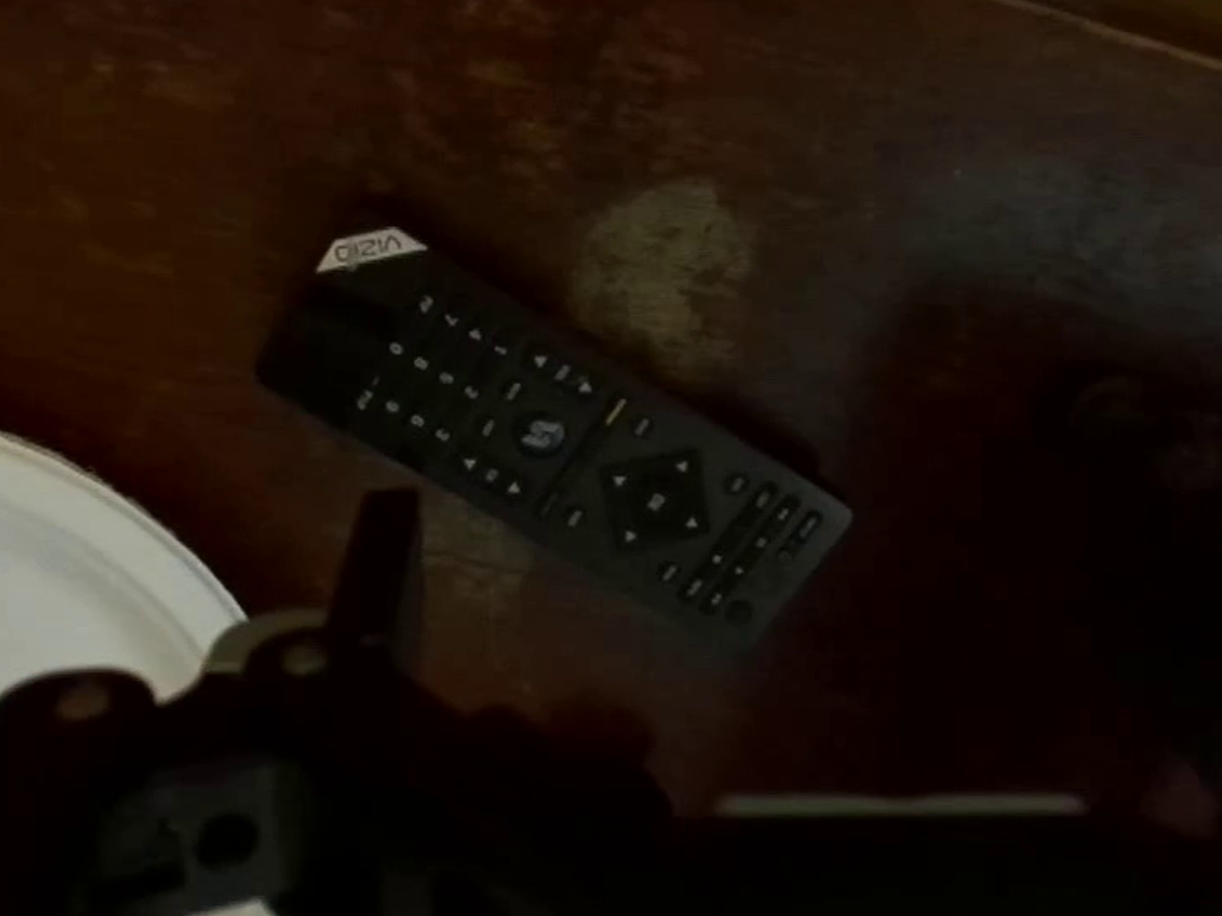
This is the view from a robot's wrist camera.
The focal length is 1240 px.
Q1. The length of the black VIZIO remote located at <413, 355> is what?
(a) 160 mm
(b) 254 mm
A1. (a)

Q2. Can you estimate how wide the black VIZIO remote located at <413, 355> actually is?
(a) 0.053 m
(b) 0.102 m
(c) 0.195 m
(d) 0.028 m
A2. (a)

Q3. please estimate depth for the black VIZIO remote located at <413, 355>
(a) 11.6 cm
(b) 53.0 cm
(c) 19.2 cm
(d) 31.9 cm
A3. (d)

